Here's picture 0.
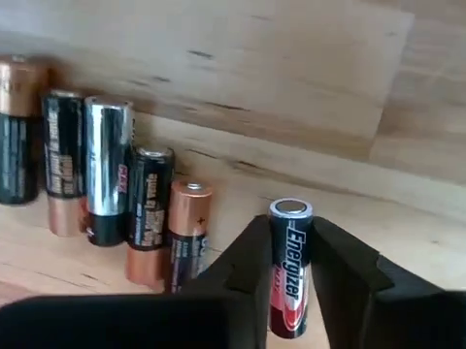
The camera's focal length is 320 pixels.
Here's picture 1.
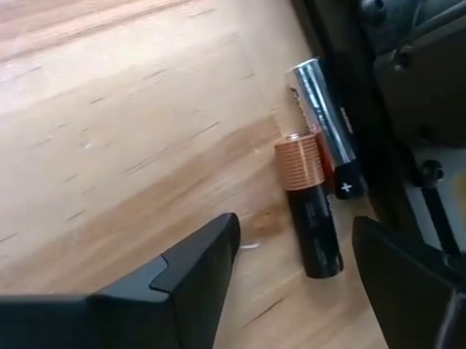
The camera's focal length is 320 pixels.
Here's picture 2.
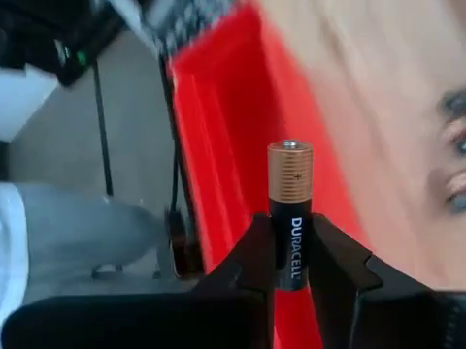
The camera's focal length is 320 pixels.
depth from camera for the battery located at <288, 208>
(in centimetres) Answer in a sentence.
In camera coordinates, the battery located at <288, 208> has a depth of 9.5 cm.

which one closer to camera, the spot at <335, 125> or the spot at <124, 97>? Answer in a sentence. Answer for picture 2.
Measured from the camera, the closer of the spot at <335, 125> and the spot at <124, 97> is the spot at <335, 125>.

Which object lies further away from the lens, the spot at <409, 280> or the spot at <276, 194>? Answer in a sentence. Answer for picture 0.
Of the spot at <409, 280> and the spot at <276, 194>, the more distant from the viewpoint is the spot at <276, 194>.

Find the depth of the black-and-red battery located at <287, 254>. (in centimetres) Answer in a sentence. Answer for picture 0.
Judging by eye, the black-and-red battery located at <287, 254> is 9.5 cm from the camera.

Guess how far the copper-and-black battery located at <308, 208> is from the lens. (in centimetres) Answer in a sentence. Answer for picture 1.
The photo places the copper-and-black battery located at <308, 208> at a depth of 9.8 cm.

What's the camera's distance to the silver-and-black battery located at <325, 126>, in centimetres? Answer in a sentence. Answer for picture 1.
The distance between the camera and the silver-and-black battery located at <325, 126> comes out to 9.8 cm.

